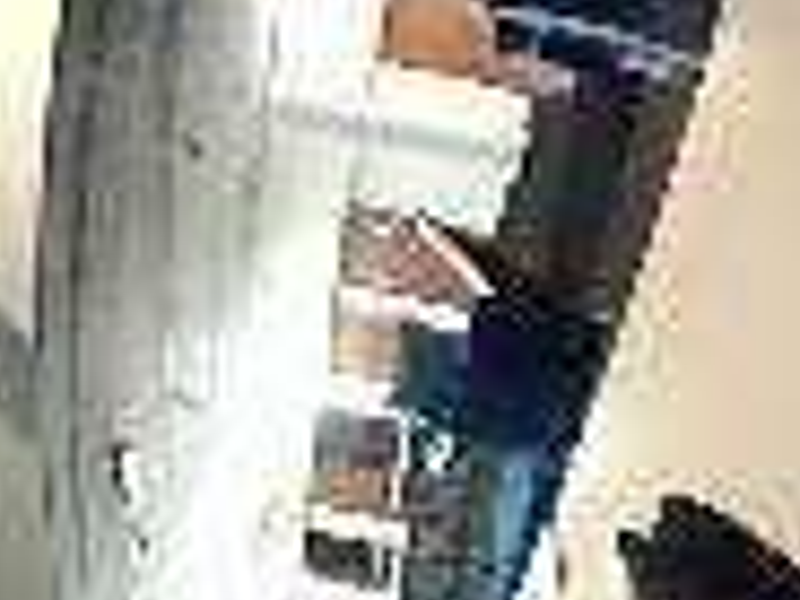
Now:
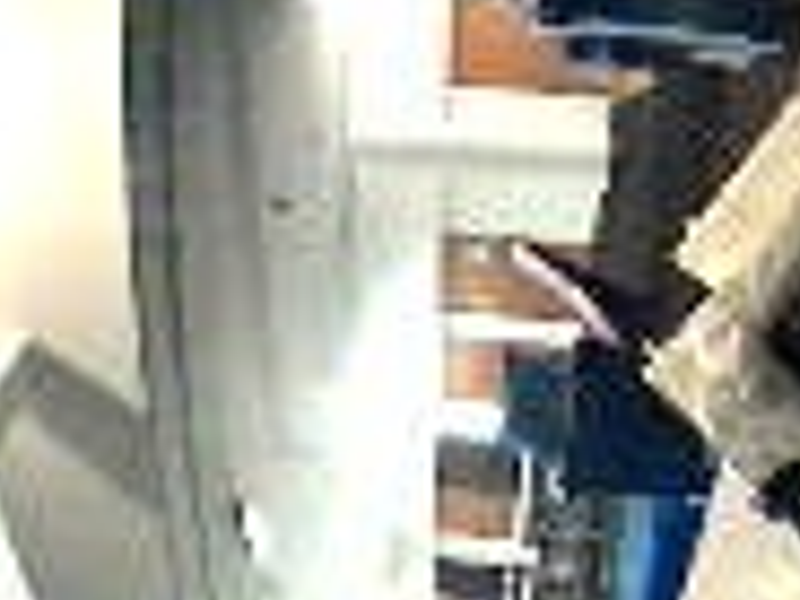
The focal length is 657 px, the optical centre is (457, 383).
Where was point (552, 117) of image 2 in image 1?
[472, 104]
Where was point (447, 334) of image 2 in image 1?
[343, 307]
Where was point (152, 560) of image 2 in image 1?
[25, 496]
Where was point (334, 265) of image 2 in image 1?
[241, 221]
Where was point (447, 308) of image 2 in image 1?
[346, 281]
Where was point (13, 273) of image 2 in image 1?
out of view
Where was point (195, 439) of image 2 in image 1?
[81, 378]
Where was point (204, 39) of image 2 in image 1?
out of view
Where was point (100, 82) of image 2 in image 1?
[37, 1]
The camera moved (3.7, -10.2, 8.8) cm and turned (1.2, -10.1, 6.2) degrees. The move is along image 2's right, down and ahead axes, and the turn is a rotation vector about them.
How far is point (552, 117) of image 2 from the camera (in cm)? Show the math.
Match in image 1: (472, 104)
Lens distortion: too large to triangulate
Depth by eye: about 504.4 cm
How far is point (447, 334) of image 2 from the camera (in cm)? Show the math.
Match in image 1: (343, 307)
Lens distortion: small
Corrected for the turn = (343, 307) rotated by (-1.2, 10.1, -6.2) degrees = (453, 328)
Parallax in x = 453 - 447 = 6 px, too small to triangulate
Depth by eye: about 575.5 cm
